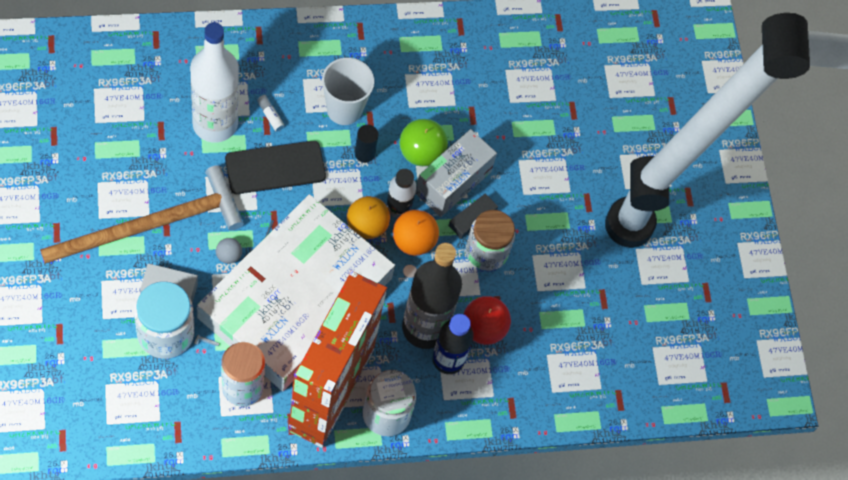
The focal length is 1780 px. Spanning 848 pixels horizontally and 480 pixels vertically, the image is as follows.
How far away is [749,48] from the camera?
13.480 feet

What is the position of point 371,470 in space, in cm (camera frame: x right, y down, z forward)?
(-10.6, 46.8, 360.2)

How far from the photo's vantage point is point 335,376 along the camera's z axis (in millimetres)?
2553

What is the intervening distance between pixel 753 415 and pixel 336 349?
2.425 feet

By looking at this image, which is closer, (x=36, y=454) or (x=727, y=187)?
(x=36, y=454)

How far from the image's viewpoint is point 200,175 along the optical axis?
116.30 inches

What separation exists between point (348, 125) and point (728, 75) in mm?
683

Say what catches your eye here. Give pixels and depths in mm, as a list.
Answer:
- ball [228,250]: 2859 mm
- jar [490,240]: 2852 mm

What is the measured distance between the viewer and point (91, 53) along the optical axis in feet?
9.933

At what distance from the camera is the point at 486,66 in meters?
3.096

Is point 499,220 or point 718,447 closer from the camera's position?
point 499,220

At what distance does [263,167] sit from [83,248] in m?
0.328

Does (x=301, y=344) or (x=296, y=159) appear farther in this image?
(x=296, y=159)

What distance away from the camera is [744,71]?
2.506 meters

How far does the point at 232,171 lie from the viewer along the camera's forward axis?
2.954 m

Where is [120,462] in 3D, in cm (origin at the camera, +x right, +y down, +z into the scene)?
(-46.8, 34.3, 274.0)

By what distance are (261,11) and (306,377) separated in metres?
0.817

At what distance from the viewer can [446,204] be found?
2.933 metres
